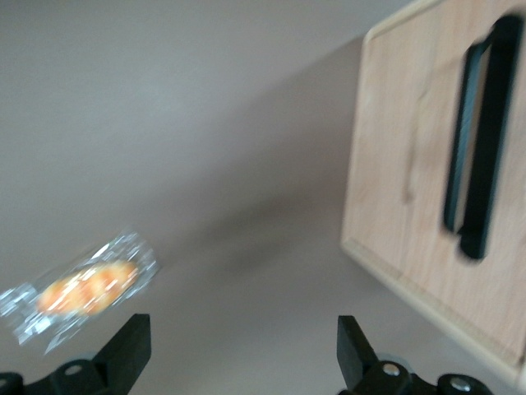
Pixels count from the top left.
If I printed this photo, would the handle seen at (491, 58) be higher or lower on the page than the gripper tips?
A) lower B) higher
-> B)
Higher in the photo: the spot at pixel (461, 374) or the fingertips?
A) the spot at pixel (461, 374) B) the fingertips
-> B)
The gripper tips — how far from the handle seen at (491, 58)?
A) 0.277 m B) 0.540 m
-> A)
